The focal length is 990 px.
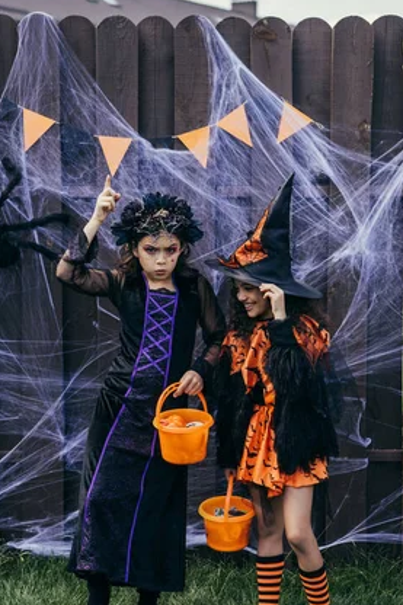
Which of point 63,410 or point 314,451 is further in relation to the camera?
point 63,410

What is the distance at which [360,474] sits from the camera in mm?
4372

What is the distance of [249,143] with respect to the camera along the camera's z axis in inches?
170

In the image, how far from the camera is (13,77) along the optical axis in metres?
4.33

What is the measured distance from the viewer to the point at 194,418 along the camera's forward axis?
364cm

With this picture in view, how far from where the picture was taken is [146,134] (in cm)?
438

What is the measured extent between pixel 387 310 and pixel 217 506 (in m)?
1.15

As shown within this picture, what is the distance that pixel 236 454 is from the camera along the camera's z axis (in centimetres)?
374

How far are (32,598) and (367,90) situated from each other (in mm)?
2544

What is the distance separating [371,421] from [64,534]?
57.8 inches

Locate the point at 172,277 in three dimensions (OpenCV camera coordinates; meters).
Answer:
(-0.11, -0.10, 3.82)

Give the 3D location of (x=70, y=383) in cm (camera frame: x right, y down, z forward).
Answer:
(-58, 36, 441)

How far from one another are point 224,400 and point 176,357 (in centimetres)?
25

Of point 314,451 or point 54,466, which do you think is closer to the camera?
point 314,451

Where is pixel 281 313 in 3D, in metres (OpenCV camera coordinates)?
(0.29, 0.04, 3.58)

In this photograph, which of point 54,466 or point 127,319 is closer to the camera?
point 127,319

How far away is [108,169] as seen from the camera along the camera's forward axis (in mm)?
4321

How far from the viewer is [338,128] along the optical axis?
14.1ft

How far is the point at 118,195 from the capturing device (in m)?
3.64

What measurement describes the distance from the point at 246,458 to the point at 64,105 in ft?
5.82

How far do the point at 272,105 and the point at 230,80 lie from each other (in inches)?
8.4
